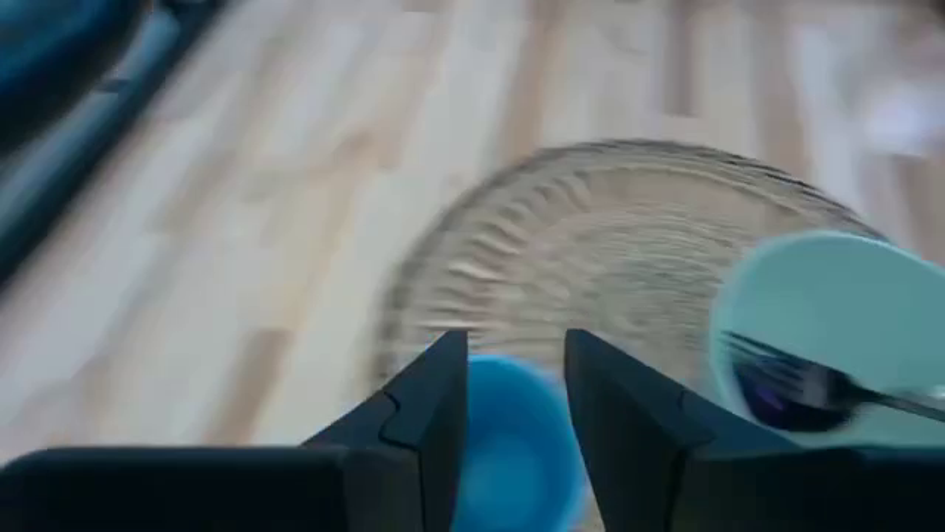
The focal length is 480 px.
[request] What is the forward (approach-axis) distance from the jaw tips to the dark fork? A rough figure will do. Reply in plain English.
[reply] Something like 5 inches.
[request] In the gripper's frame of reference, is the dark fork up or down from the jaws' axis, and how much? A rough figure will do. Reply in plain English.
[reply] It's 4 inches down.
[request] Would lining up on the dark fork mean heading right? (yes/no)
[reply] Yes.
